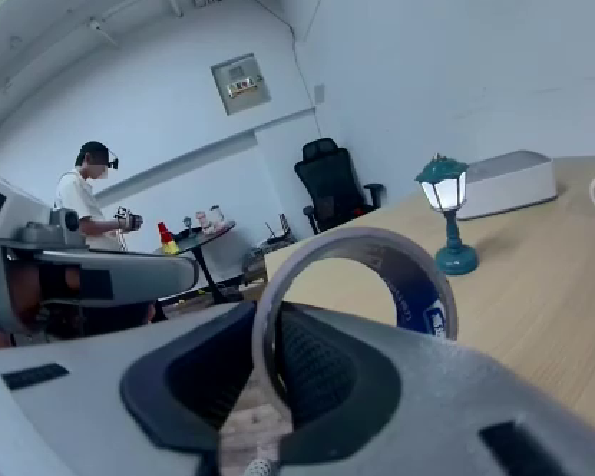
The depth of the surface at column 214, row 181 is 1.97 meters.
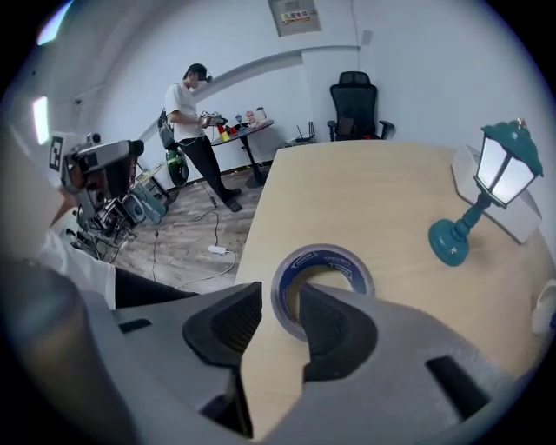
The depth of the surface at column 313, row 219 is 0.21 meters.
